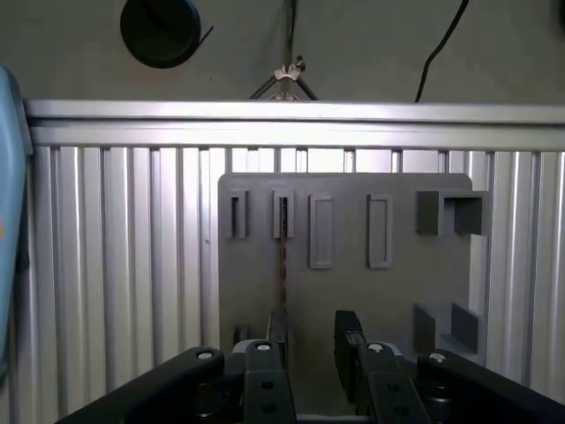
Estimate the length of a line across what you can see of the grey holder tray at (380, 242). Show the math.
Actual span ~ 20.5 cm
Edges: (219, 294), (468, 294)
Span in pixels = 468 - 219 = 249 px
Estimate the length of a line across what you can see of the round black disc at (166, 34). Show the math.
Actual span ~ 22.6 cm
Edges: (122, 34), (199, 34)
Span in pixels = 199 - 122 = 77 px
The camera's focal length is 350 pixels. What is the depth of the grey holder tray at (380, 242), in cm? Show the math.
Distance from the camera = focal length * actual span / span in pixels = 350 * 20.5 / 249 = 28.8 cm
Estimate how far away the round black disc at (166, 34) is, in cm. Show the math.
Distance from the camera = focal length * actual span / span in pixels = 350 * 22.6 / 77 = 102.7 cm
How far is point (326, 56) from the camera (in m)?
1.063
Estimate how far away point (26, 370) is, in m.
0.285
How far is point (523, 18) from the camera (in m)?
1.072
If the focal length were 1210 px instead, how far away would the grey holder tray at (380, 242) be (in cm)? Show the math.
Distance from the camera = focal length * actual span / span in pixels = 1210 * 20.5 / 249 = 99.6 cm
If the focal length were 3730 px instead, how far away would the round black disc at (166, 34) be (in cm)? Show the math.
Distance from the camera = focal length * actual span / span in pixels = 3730 * 22.6 / 77 = 1094.8 cm
